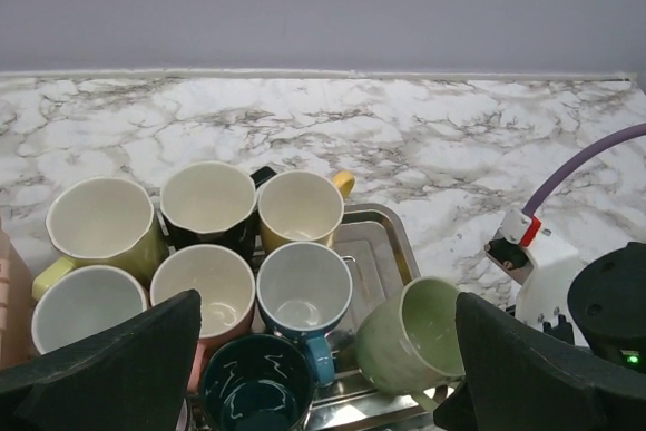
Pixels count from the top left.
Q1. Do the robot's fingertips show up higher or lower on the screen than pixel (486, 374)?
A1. Higher

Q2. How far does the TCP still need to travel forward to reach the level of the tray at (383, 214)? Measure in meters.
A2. Approx. 0.294 m

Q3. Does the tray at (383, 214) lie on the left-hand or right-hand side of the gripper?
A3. Right

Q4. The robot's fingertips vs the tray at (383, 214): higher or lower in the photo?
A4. Lower

